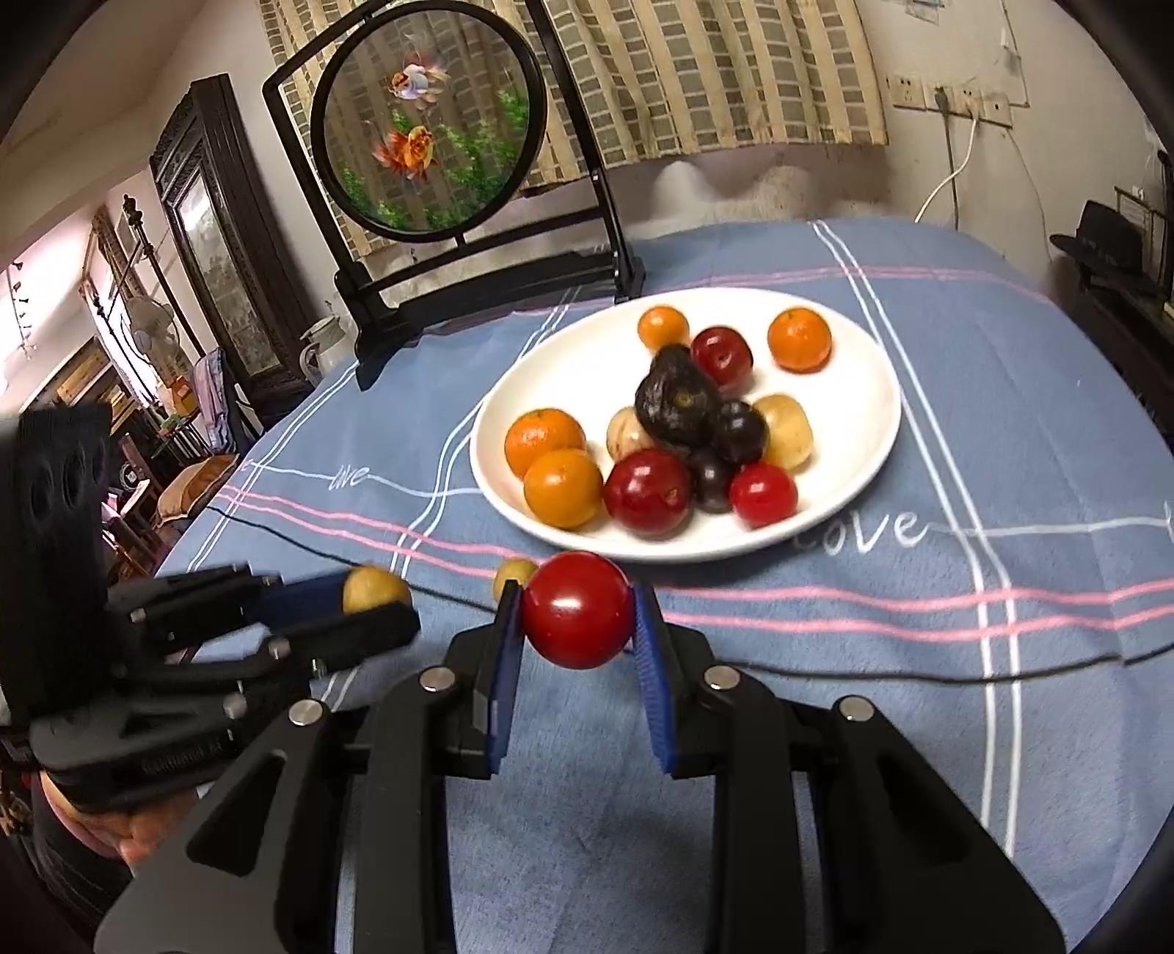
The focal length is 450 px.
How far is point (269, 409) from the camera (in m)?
1.57
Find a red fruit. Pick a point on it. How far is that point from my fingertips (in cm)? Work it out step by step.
Where the fingertips would meet: pixel (585, 603), depth ~ 12.9 cm
Red fruit: pixel (578, 611), depth ~ 10.3 cm
Forward = object depth - fingertip depth = 10.3 - 12.9 = -2.6 cm
Right of the fingertips ~ -0.2 cm
Down from the fingertips ~ -0.5 cm
Straight-line distance = sqrt(forward**2 + right**2 + down**2) = sqrt((-2.6)**2 + (-0.2)**2 + (-0.5)**2) = 2.7 cm
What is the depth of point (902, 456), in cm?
19.0
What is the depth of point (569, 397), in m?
0.32
